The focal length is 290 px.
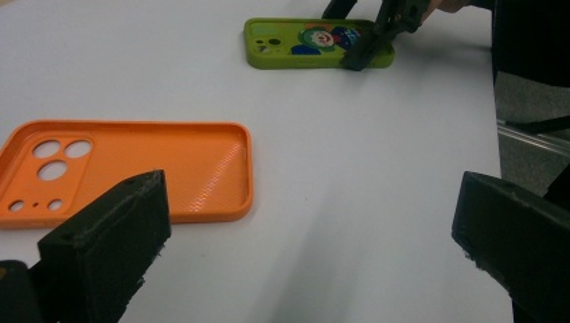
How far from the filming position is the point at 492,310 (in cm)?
15.7

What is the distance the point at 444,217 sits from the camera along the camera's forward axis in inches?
7.52

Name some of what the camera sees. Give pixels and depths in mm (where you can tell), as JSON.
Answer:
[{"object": "green case", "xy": [296, 45], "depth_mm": 284}, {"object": "orange case", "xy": [136, 167]}]

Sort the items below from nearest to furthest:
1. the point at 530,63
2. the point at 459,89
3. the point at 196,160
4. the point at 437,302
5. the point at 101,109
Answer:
1. the point at 437,302
2. the point at 196,160
3. the point at 101,109
4. the point at 459,89
5. the point at 530,63

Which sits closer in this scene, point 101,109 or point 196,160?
point 196,160

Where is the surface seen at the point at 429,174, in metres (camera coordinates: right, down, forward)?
(0.107, 0.010, 0.213)

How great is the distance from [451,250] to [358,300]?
2.73 inches

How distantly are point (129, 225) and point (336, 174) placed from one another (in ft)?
0.510

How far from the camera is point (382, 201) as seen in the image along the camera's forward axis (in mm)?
194

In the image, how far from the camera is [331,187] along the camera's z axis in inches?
7.75

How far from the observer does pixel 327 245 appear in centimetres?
17.1

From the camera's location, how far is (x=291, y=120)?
23.4 centimetres

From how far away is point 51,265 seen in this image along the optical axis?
54 mm

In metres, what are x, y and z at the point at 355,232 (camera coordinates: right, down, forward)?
(0.044, 0.044, 0.178)

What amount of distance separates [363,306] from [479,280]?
0.239 feet

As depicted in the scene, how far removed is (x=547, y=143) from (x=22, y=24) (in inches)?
67.07

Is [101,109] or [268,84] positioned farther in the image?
[268,84]

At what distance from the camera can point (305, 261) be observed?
6.46 inches
